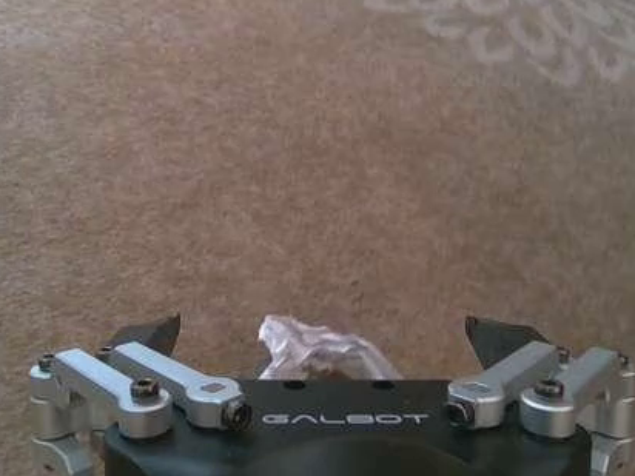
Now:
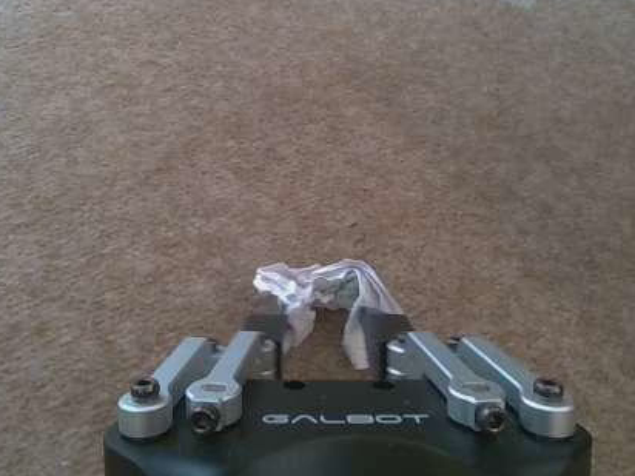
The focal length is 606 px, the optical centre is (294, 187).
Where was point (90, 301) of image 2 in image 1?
[101, 320]
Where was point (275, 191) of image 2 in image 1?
[287, 240]
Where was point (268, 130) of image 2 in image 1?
[292, 179]
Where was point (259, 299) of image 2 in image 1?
[253, 343]
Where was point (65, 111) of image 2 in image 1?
[110, 138]
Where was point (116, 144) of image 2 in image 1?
[150, 175]
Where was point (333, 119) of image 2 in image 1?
[355, 177]
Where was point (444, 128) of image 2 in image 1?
[460, 199]
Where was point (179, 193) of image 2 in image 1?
[199, 229]
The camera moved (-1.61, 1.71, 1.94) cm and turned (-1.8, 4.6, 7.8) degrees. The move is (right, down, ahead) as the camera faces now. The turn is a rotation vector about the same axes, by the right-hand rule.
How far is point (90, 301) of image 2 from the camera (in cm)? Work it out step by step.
In image 1: (101, 320)
Lens distortion: small
With the camera's turn undone = (101, 320) rotated by (1.8, -4.6, -7.8) degrees = (67, 332)
Disparity in y = 332 - 301 = 31 px
Pixels from centre = 332 - 187 = 145 px
Depth = (focal length × move down - pixels from centre × move ahead) / disparity = (606 × 1.71 - 145 × 1.94) / 31 = (1036.26 - 281.3) / 31 = 754.96 / 31 = 24.4 cm
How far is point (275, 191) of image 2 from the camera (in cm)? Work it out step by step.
In image 1: (287, 240)
Lens distortion: small
With the camera's turn undone = (287, 240) rotated by (1.8, -4.6, -7.8) degrees = (244, 225)
Disparity in y = 225 - 191 = 34 px
Pixels from centre = 225 - 187 = 38 px
Depth = (focal length × move down - pixels from centre × move ahead) / disparity = (606 × 1.71 - 38 × 1.94) / 34 = (1036.26 - 73.72) / 34 = 962.54 / 34 = 28.3 cm
